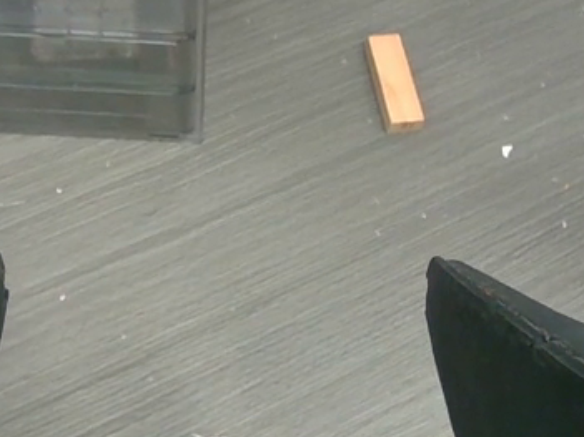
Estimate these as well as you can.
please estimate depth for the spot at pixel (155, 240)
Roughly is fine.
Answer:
Roughly 45cm.
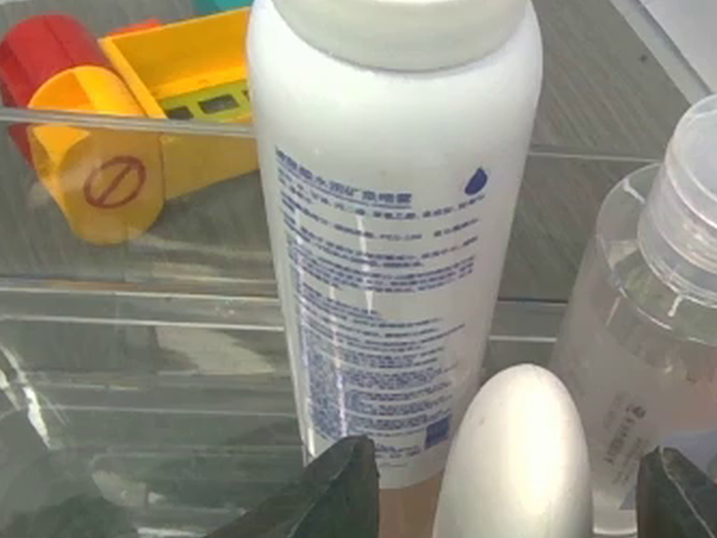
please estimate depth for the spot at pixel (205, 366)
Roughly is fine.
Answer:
Roughly 37cm.
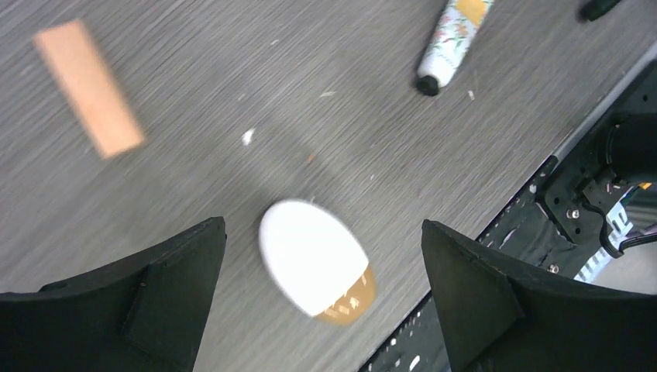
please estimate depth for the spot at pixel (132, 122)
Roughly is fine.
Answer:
Roughly 20cm.
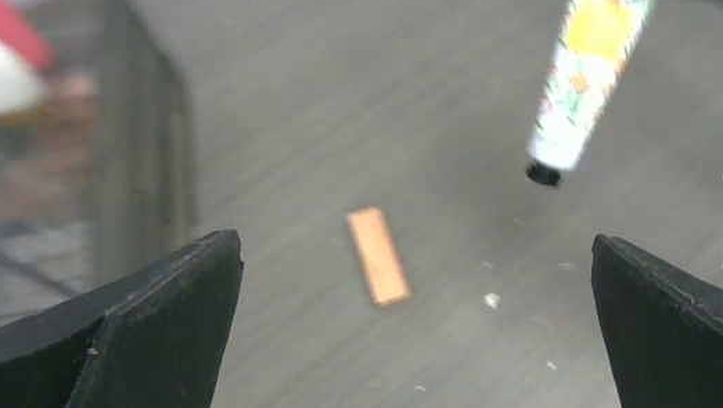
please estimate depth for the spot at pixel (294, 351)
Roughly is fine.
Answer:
Roughly 45cm.
